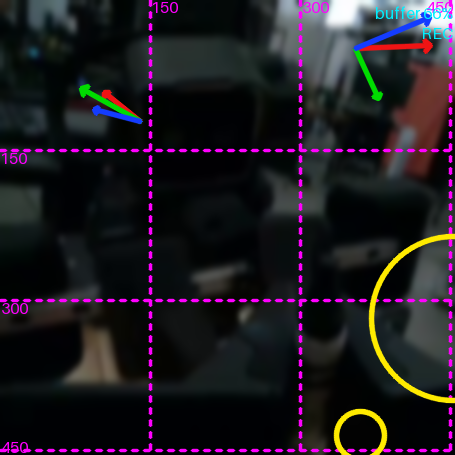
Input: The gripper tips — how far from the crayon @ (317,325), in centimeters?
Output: about 3.5 centimetres
